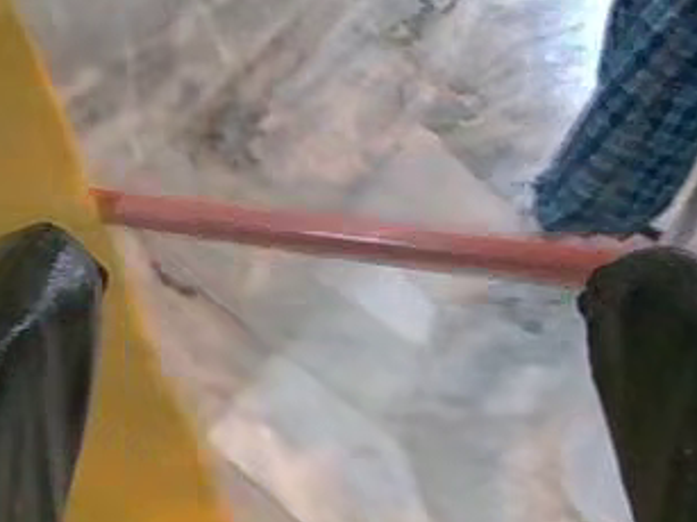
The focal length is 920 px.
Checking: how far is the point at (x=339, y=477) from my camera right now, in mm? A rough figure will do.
About 978 mm from the camera.

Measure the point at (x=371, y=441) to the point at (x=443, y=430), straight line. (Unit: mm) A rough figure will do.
About 85 mm apart.

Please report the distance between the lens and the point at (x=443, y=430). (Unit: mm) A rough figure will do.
Around 1039 mm.

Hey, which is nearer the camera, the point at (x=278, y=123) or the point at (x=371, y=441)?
The point at (x=371, y=441), it seems.

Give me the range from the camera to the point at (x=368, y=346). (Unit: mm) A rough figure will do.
It's roughly 1111 mm from the lens.

